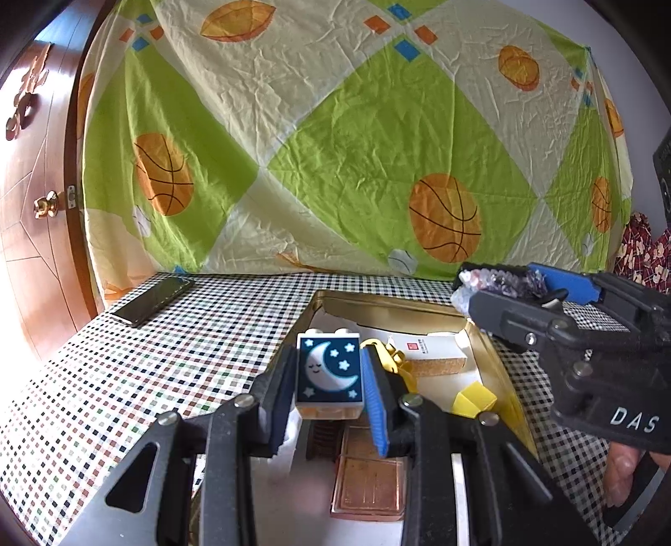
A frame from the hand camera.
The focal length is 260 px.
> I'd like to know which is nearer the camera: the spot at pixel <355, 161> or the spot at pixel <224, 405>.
The spot at pixel <224, 405>
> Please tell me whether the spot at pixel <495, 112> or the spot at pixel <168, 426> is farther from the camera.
The spot at pixel <495, 112>
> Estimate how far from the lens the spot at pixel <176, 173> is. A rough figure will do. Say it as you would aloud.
Thirty-six centimetres
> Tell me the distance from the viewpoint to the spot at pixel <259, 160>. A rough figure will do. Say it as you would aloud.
Thirty-eight centimetres
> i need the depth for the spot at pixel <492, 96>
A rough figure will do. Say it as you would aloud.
Thirty centimetres
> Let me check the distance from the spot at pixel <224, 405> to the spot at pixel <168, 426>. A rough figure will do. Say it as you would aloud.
Two centimetres
